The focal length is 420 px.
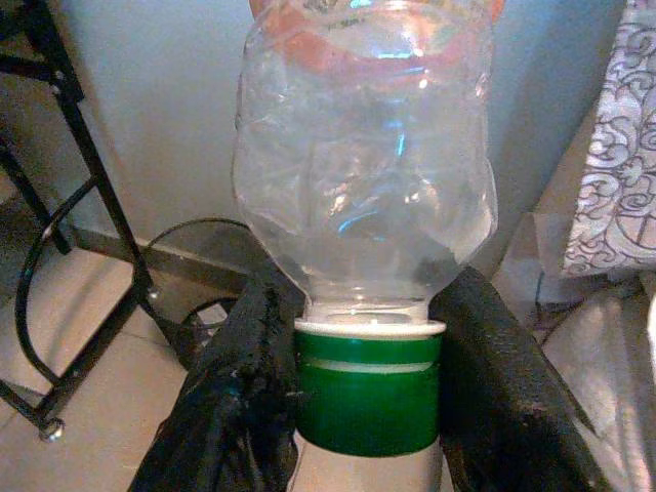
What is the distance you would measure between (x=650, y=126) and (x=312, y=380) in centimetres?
35.2

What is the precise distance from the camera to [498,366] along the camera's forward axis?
0.198 ft

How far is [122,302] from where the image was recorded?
92.1 centimetres

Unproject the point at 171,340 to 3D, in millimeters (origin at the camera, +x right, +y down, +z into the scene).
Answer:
(-306, 192, 818)

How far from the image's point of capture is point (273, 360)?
0.063m

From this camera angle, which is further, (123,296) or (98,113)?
(123,296)

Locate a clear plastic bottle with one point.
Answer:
[365,195]

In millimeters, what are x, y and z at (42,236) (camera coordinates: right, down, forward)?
(-446, -11, 650)

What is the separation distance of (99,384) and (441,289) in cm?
97.3

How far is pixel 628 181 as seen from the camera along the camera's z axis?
0.320 meters

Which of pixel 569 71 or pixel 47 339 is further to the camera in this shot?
pixel 47 339

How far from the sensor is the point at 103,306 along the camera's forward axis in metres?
0.912

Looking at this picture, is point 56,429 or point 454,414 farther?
point 56,429

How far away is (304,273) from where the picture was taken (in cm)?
7.5

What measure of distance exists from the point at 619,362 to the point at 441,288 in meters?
0.386

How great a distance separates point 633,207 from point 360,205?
348 millimetres

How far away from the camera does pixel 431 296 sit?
7.4 cm

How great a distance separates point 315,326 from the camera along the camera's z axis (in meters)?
0.069
